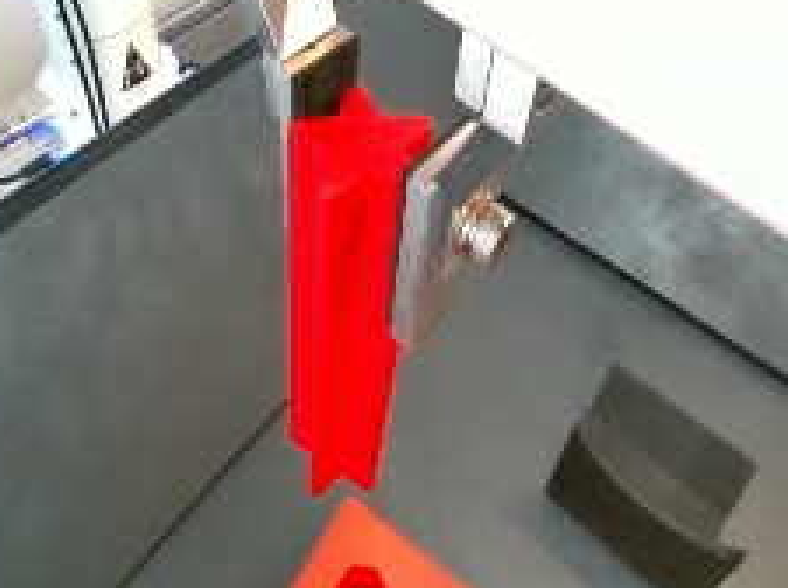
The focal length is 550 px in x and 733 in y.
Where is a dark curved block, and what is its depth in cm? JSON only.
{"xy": [667, 533], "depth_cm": 38.3}
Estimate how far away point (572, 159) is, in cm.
59.2
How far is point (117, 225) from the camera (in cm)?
42.1
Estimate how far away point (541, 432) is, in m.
0.486
